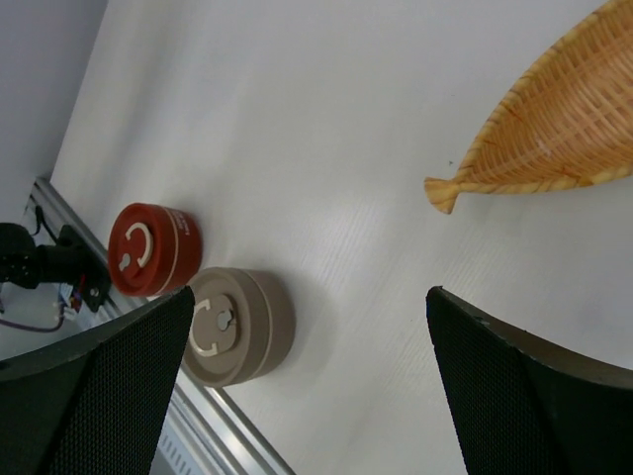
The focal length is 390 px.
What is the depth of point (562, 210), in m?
0.272
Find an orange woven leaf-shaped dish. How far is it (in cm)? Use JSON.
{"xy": [554, 138], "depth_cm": 27.3}
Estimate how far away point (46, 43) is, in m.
0.733
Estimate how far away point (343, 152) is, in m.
0.383
